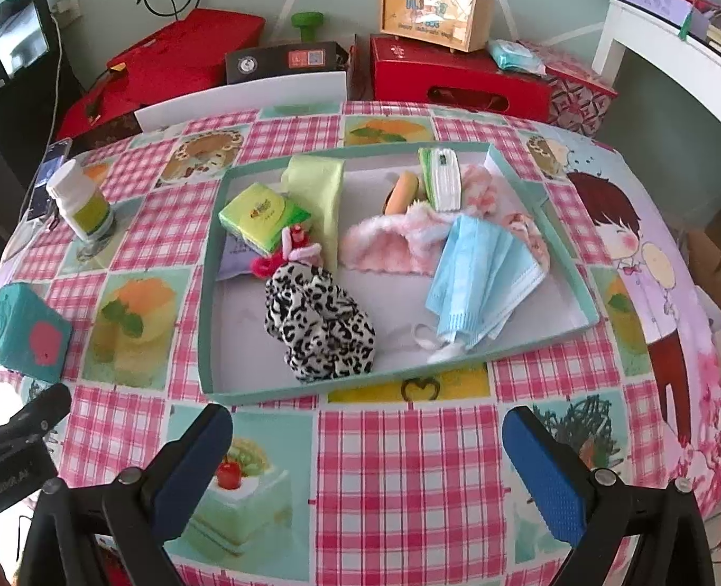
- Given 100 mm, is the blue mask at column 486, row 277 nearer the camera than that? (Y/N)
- N
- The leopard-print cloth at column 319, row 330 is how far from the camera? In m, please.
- 0.20 m
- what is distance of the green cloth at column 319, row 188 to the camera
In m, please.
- 0.26 m
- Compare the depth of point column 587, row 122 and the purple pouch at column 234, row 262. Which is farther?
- point column 587, row 122
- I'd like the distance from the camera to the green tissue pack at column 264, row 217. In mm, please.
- 239 mm
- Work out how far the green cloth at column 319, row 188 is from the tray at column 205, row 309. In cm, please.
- 13 cm
